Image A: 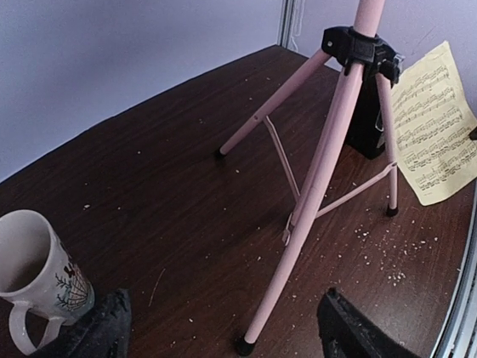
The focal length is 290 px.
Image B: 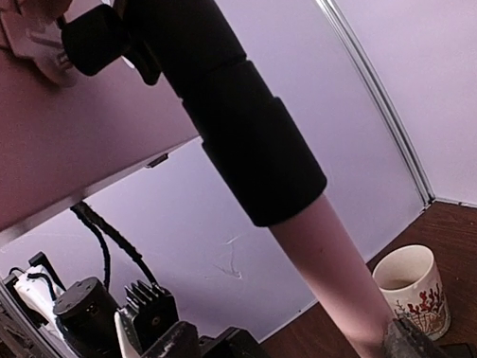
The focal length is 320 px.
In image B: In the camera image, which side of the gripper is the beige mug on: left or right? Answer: Right
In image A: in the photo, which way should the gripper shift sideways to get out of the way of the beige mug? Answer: Right
